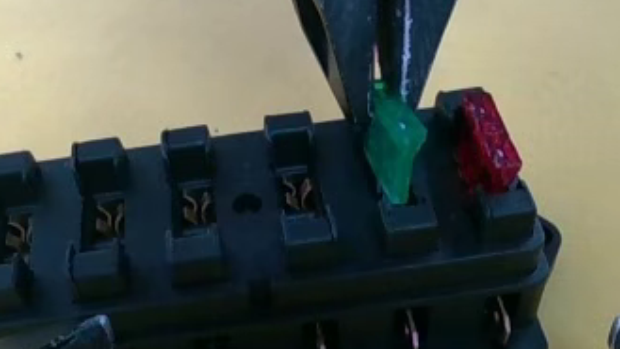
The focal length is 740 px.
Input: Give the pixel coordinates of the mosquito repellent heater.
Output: I don't see any mosquito repellent heater in this image.
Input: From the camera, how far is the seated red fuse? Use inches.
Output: The camera is 4.4 in from the seated red fuse.
